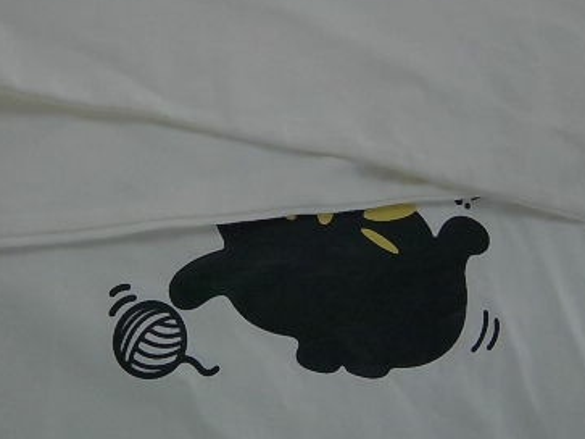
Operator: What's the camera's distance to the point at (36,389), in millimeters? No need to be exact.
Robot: 289 millimeters
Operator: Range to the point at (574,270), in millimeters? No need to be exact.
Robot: 406 millimeters
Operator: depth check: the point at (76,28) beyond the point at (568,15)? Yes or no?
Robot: No
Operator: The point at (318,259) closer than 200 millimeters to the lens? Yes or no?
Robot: No
